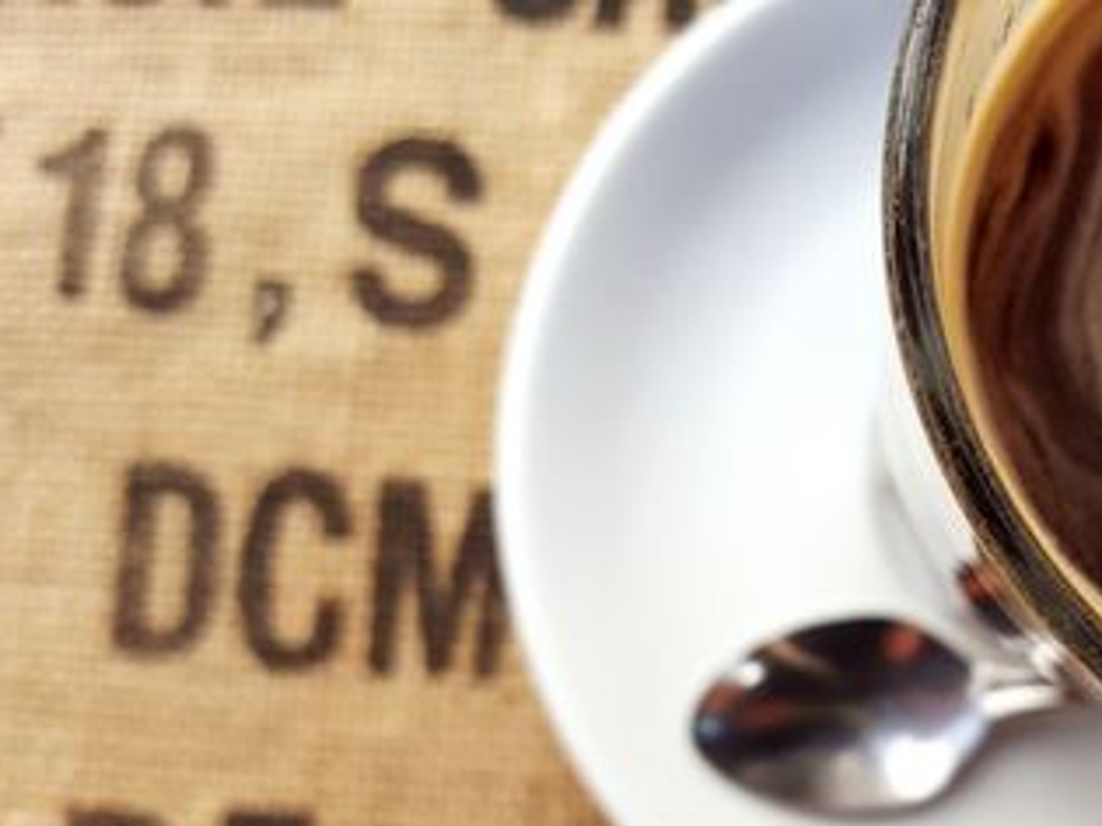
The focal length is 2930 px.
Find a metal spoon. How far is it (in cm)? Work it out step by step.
Location: (862, 715)
Endpoints: (694, 733), (1072, 698)
Apparent size = sqrt((1072 - 694)**2 + (733 - 698)**2) = 380 px
Real size ~ 5.2 cm
Distance from the camera = focal length * real size / apparent size = 2930 * 5.2 / 380 = 40.1 cm
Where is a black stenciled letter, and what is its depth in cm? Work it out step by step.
Location: (267, 572)
Endpoints: (281, 670), (299, 474)
Apparent size = sqrt((299 - 281)**2 + (670 - 474)**2) = 197 px
Real size ~ 2.9 cm
Distance from the camera = focal length * real size / apparent size = 2930 * 2.9 / 197 = 43.1 cm
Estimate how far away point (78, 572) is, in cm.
42.8
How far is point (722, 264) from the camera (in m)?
0.414
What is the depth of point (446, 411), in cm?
43.2
